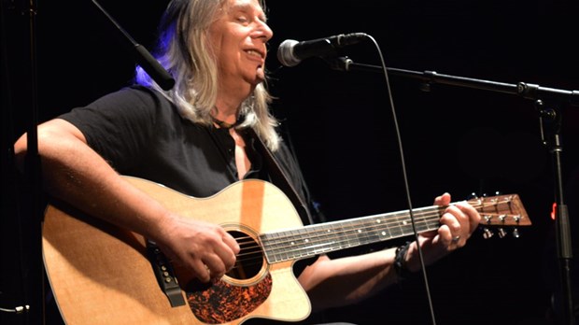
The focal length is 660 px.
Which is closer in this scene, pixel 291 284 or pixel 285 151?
pixel 291 284

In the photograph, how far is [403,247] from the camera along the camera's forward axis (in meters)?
2.88

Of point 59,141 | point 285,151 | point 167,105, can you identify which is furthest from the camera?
point 285,151

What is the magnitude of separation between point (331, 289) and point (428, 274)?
1434 millimetres

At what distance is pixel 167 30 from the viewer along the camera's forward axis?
3.12m

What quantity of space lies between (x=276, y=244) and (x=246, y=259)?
154 millimetres

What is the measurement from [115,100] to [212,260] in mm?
740

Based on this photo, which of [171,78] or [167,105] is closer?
[171,78]

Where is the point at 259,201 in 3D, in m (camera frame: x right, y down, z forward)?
(-0.12, 0.15, 2.62)

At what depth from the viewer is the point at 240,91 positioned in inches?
117

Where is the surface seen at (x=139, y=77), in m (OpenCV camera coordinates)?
(-0.66, -0.37, 2.91)

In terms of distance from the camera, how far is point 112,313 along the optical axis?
2.12m

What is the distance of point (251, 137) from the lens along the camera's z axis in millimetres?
3006

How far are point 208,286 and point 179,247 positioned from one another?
0.19 meters

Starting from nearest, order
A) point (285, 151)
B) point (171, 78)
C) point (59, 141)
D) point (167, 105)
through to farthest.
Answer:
point (171, 78) → point (59, 141) → point (167, 105) → point (285, 151)

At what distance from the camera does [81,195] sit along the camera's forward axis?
2201 millimetres

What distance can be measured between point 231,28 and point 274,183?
72 centimetres

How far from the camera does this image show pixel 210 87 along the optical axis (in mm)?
2877

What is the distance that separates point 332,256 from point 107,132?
1862mm

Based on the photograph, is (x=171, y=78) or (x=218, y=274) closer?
(x=171, y=78)

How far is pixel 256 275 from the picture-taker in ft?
8.18

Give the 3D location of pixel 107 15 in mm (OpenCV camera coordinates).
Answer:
(-490, -397, 1773)

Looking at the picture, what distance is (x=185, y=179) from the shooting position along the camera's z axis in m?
2.54
